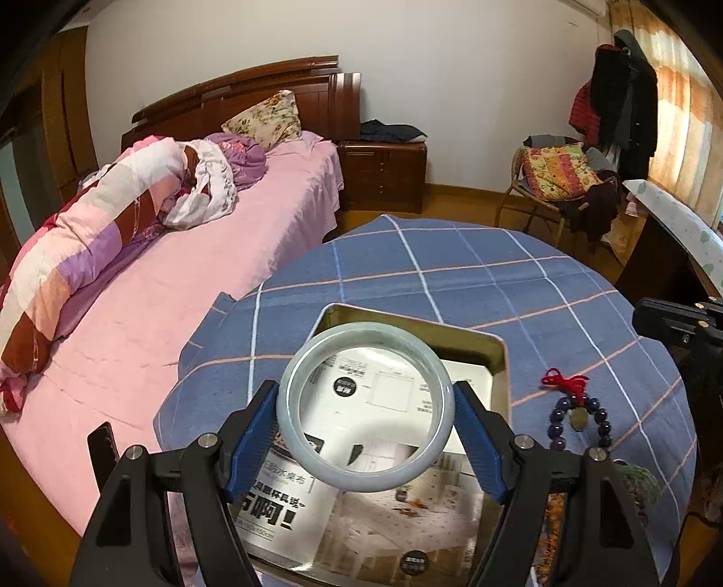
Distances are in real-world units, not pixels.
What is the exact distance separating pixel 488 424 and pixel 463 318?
20.7cm

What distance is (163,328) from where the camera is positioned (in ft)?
1.476

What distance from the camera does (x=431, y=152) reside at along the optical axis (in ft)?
5.852

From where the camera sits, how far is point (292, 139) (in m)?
1.324

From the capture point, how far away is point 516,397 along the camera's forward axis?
0.700 feet

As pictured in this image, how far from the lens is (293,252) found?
0.787m

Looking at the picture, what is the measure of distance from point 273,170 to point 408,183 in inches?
33.21

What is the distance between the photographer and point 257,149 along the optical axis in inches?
39.69

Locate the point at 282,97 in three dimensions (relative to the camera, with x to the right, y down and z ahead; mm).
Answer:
(-492, -1294, 1259)

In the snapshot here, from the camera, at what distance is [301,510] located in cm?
14.5

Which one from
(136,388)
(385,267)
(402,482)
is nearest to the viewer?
(402,482)

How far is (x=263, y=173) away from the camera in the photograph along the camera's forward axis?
1.077 metres

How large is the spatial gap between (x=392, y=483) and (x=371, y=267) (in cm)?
26.4

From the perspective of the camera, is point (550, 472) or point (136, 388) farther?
point (136, 388)

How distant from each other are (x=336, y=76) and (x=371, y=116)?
16.54 inches

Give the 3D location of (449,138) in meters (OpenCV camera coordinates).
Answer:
(0.630, -1.275, 1.694)

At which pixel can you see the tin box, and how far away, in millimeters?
(500,357), 200 millimeters

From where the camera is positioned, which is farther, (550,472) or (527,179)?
(527,179)

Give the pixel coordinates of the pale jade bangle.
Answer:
(289, 409)
